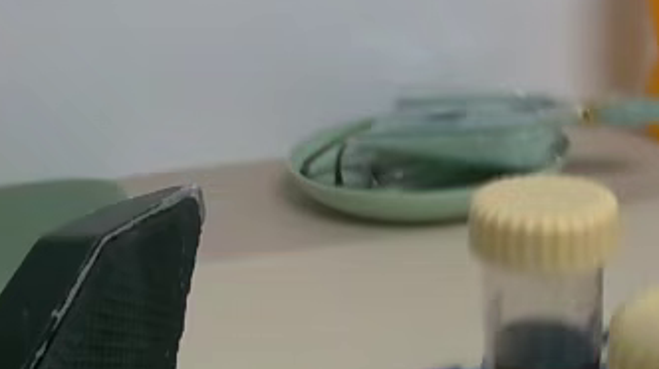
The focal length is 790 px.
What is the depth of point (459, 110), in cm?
56.0
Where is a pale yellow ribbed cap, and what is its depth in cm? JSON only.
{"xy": [542, 221], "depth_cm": 16.3}
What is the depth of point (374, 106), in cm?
61.8
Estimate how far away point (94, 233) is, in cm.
7.5
